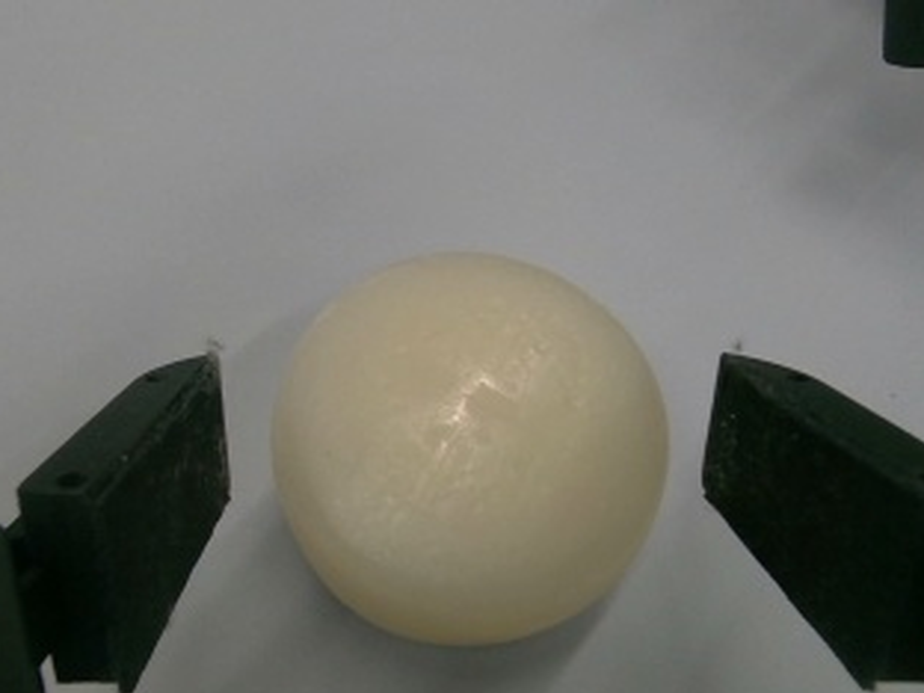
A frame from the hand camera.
(1) Determine the physical width of the soap bar at (472, 413). (in cm) Just the number.
Solution: 6.3
(2) How far is the soap bar at (472, 413) from me, looking through this camera, in cm? Just the number.
Solution: 9.7
